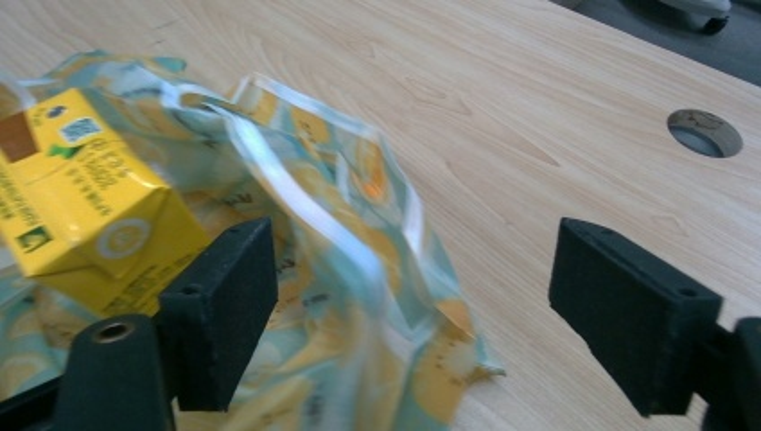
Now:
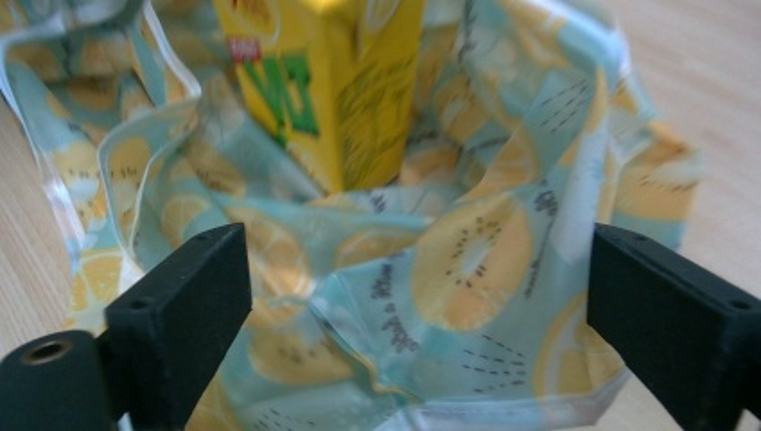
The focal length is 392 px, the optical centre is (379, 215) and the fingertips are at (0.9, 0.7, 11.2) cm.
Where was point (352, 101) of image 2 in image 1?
[134, 302]
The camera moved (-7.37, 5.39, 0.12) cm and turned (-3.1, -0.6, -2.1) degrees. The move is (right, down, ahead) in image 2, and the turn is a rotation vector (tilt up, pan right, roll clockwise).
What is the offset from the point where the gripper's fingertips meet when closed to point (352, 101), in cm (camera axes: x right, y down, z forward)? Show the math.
Match in image 1: (134, 302)
Lens distortion: small
Corrected for the turn = (134, 302) rotated by (3.1, 0.6, 2.1) degrees = (139, 271)
Parallax in x = 139 - 352 = -213 px
Pixels from centre = 139 - 379 = -240 px
Depth = (focal length × move right - pixels from centre × move ahead) / parallax = (392 × (-7.37) - (-240) × 0.12) / (-213) = (-2889.04 - (-28.8)) / (-213) = -2860.24 / (-213) = 13.4 cm
Right of the camera = (x - centre x) × depth / focal length = (352 - 379) × 13.4 / 392 = -0.9 cm
Down from the camera = (y - centre y) × depth / focal length = (101 - 215) × 13.4 / 392 = -3.9 cm
Offset = (right, down, depth) - fingertips = (-0.9, -3.9, 13.4) - (0.9, 0.7, 11.2) = (-1.8, -4.6, 2.2) cm
Between the fingers? no
